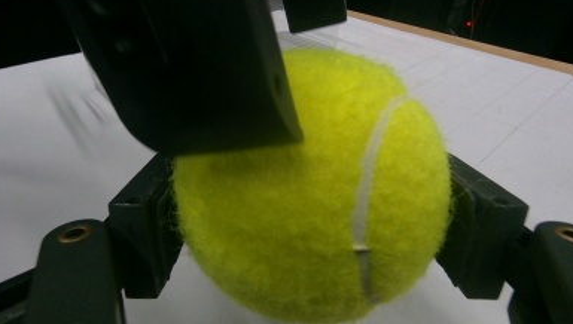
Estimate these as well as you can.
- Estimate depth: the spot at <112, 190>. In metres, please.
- 0.189 metres
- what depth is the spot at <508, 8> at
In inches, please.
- 54.9 inches
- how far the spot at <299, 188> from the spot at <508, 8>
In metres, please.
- 1.772 metres
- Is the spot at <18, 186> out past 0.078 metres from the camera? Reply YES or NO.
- YES
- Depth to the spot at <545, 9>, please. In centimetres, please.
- 128.3 centimetres
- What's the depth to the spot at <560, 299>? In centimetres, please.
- 5.1 centimetres
